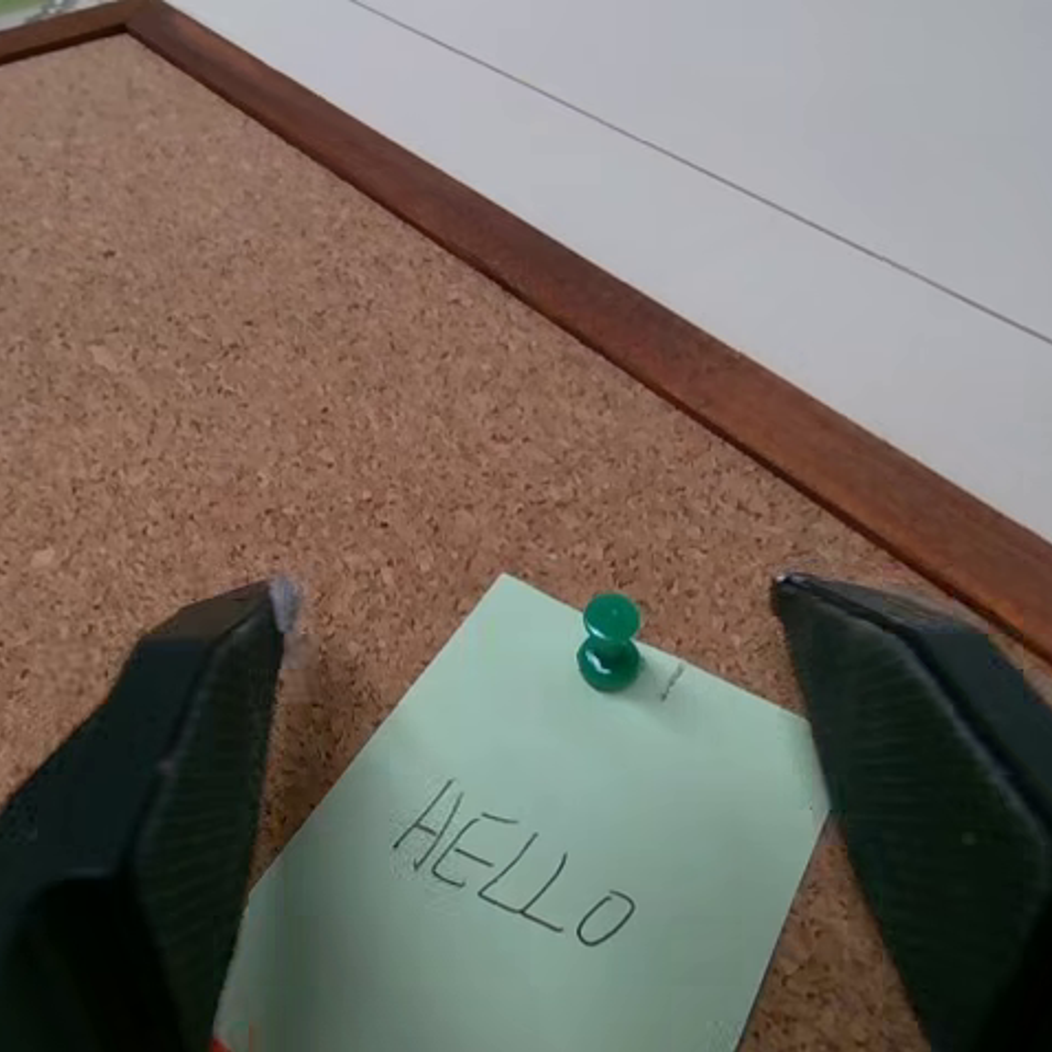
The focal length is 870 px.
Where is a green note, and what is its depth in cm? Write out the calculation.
Position in the image: (546, 870)
Edges: (325, 797), (768, 971)
Size in the image = sqrt((768 - 325)^2 + (971 - 797)^2) = 476 px
Physical size: about 5.2 cm
Depth = focal length * physical size / size in the image = 870 * 5.2 / 476 = 9.5 cm
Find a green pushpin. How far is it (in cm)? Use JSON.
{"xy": [610, 641], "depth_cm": 10.4}
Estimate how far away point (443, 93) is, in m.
0.250
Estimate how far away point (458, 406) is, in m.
0.147
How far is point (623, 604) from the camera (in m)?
0.106
